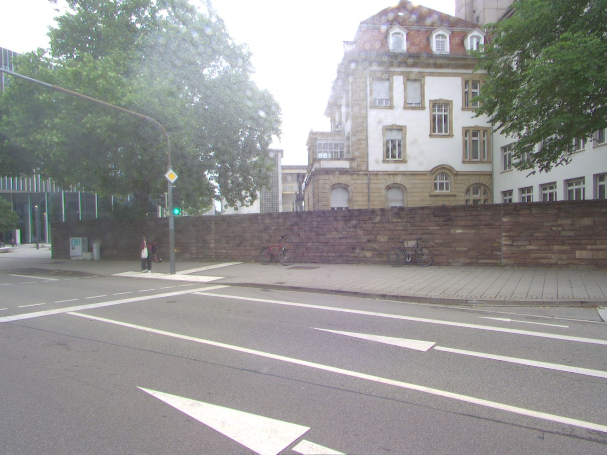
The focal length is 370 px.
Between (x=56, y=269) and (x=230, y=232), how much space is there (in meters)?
8.72

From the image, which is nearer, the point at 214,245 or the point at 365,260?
the point at 365,260

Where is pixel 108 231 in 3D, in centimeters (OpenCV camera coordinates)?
(-1158, 24, 2271)

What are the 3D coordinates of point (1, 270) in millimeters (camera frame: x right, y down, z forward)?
(-14357, 1986, 18410)

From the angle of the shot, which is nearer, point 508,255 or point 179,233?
point 508,255

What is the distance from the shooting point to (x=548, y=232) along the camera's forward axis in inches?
497

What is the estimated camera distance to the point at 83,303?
8.80 m

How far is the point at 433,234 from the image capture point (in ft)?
46.7

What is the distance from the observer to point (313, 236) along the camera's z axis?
54.1 ft

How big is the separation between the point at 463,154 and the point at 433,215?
774 inches

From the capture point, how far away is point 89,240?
23.5 m

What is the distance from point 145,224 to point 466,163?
25249mm

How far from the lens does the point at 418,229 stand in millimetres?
14476

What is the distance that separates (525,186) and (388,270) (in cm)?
1957

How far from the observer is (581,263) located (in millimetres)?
12224

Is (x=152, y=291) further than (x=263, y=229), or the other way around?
(x=263, y=229)

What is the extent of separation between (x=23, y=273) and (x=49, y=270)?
1932 millimetres

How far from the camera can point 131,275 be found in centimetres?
1537

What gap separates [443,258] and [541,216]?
3.60 m

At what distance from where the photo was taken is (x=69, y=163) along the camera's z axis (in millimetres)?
19095

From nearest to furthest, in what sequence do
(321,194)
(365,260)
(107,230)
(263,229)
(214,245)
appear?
(365,260), (263,229), (214,245), (107,230), (321,194)

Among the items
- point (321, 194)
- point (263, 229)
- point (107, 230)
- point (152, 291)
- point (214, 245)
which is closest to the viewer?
point (152, 291)

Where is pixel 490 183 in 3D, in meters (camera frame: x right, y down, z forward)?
(15.96, -3.62, 31.05)
